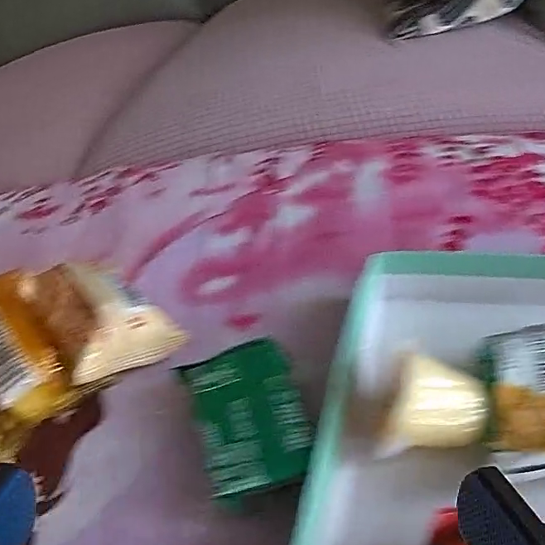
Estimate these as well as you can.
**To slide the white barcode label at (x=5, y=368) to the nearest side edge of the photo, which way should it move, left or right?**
Left.

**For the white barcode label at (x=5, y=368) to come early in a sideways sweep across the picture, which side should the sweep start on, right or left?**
Left.

